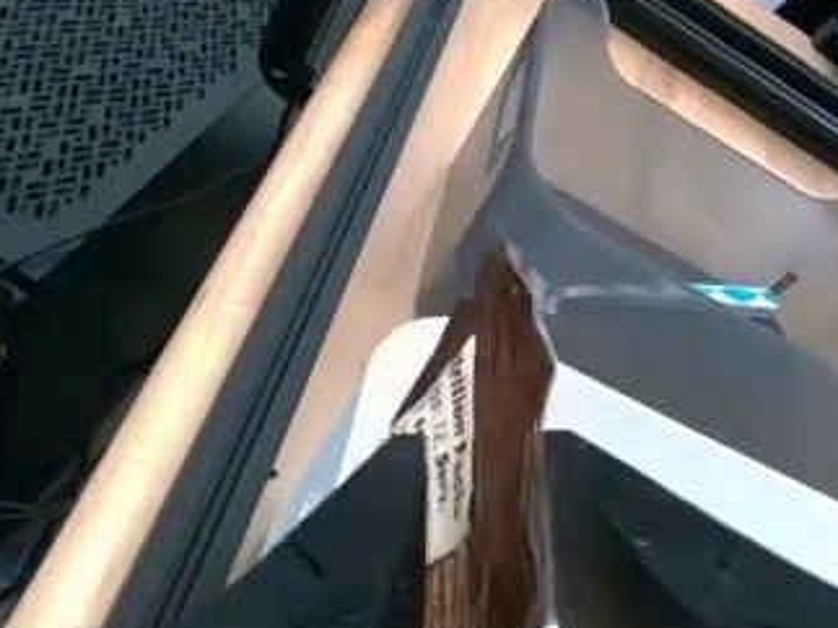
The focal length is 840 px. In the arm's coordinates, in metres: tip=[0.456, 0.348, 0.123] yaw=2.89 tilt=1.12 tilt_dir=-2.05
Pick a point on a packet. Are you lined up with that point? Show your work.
Packet: at (483, 489)
Where the gripper would land, going straight down: (468, 466)
Gap right in the image ≈ 0.003 m
Gap up in the image ≈ -0.002 m
Image right, in the arm's axes = (cos(yaw), sin(yaw)) = (cos(2.89), sin(2.89)) = (-0.969, 0.249)
Image up, in the arm's axes = (-sin(yaw), cos(yaw)) = (-0.249, -0.969)
Move = gap right × image right + gap up × image up = 0.003 × (-0.969, 0.249) + (-0.002) × (-0.249, -0.969) = (-0.002, 0.003) m
Target = tip + move = (0.456, 0.348) + (-0.002, 0.003) = (0.454, 0.351) m
Distance to move = √((-0.002)² + 0.003²) = 0.004 m
Lined up (within 0.02 m)? 0.004 < 0.02, so yes
